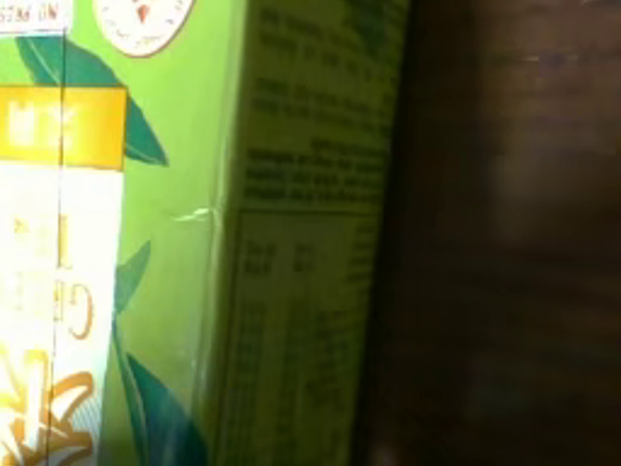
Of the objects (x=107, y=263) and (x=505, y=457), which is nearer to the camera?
(x=107, y=263)

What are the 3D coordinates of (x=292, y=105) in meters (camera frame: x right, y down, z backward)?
(-0.002, -0.012, -0.080)

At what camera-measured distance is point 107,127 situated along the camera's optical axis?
7.8cm

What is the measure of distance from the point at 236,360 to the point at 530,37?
0.177 feet

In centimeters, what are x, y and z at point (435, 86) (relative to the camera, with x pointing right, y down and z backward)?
(1.5, -1.8, -10.6)

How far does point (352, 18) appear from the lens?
89 mm

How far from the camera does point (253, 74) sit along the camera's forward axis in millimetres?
74

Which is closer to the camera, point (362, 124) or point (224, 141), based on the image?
point (224, 141)

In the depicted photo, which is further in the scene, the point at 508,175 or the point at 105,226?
the point at 508,175

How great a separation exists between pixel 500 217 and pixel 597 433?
0.027m

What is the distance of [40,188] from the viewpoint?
8.3 cm

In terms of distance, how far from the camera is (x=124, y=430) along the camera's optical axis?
77 mm

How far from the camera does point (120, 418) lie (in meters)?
0.078

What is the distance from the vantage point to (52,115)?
0.269ft

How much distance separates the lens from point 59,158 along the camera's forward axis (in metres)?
0.081

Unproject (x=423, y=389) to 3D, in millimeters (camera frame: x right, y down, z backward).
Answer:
(14, 20, -107)

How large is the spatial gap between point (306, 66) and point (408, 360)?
0.145 feet

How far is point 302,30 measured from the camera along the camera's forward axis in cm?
8.0

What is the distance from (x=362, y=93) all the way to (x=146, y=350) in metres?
0.038

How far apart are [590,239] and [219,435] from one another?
0.164 ft

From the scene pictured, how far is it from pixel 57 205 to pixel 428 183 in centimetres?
4.8
